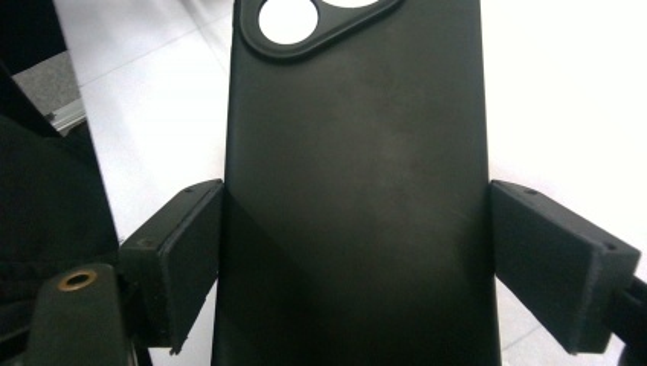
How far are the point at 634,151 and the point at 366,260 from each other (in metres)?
0.20

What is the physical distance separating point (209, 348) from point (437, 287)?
0.450 feet

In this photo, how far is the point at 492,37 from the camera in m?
0.24

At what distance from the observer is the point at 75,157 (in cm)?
27.5

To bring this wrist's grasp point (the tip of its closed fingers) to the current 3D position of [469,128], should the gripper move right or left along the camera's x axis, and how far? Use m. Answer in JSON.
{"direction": "right", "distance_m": 0.028}

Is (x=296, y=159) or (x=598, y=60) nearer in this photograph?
(x=296, y=159)

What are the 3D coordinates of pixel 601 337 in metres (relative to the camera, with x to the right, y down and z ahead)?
(0.053, 0.029, 0.062)

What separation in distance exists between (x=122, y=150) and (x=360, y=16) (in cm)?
21.2

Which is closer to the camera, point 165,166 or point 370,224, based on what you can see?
point 370,224

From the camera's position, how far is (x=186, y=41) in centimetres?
27.3

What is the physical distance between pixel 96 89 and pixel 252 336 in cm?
26.9

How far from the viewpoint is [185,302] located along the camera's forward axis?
0.217ft

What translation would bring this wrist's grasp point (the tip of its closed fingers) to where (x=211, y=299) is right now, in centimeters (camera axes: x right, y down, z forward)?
(-6.9, 5.7, 6.6)

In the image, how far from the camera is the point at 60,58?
1319 mm

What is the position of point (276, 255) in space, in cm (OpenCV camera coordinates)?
(-1.1, 1.8, 8.1)

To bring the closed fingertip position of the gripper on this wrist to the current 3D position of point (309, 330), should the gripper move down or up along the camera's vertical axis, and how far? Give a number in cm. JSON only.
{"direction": "down", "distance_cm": 2.9}

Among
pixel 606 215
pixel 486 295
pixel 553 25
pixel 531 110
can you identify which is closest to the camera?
pixel 486 295

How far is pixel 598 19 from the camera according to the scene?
0.754 ft

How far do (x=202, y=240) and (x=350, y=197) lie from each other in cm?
3.5

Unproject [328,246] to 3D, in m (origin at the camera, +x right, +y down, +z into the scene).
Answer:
(0.001, 0.015, 0.080)

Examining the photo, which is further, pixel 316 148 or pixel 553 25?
pixel 553 25

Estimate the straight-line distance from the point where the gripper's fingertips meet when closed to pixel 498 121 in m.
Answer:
0.14

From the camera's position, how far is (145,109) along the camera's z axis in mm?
246

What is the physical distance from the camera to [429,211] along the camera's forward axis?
8.1 cm

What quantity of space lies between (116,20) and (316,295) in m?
0.33

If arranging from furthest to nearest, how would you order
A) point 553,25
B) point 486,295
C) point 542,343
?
point 553,25
point 542,343
point 486,295

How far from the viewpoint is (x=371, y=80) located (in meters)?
0.08
